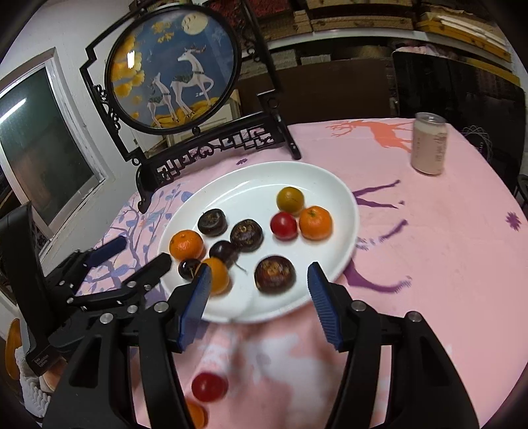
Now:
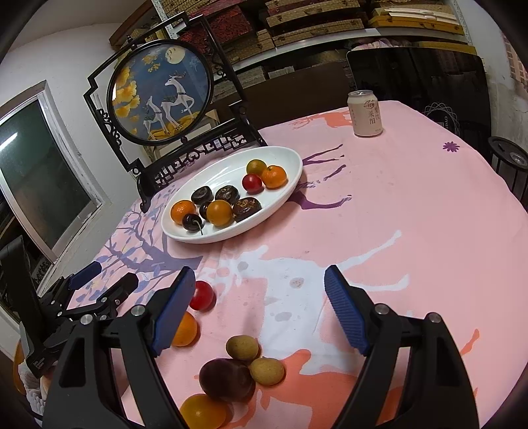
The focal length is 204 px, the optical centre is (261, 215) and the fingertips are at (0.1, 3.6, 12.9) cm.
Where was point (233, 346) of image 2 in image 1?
out of view
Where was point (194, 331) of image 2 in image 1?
[202, 418]
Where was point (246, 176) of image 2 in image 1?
[277, 215]
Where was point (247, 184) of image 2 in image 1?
[277, 228]
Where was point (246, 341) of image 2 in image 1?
out of view
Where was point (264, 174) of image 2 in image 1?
[304, 219]
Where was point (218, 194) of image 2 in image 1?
[235, 234]
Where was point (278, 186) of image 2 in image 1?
[320, 238]
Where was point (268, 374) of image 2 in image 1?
out of view
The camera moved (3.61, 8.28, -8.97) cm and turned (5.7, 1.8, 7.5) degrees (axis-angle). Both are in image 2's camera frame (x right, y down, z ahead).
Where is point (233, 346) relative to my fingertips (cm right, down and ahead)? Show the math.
Same point in image 1: out of view, so can't triangulate
Depth ≈ 13.5 cm
Right of the camera ≈ -2.2 cm
Down from the camera ≈ 10.3 cm
From the fingertips = (right, down, depth) - fingertips = (-2.2, 10.3, 13.5) - (0.1, 3.6, 12.9) = (-2.3, 6.7, 0.6) cm
Between the fingers? no
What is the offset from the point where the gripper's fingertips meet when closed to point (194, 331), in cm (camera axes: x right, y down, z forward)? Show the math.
Same point in image 1: (202, 418)
Lens distortion: too large to triangulate
Depth ≈ 16.7 cm
Right of the camera ≈ -6.5 cm
Down from the camera ≈ 11.3 cm
From the fingertips = (right, down, depth) - fingertips = (-6.5, 11.3, 16.7) - (0.1, 3.6, 12.9) = (-6.6, 7.7, 3.8) cm
Between the fingers? no
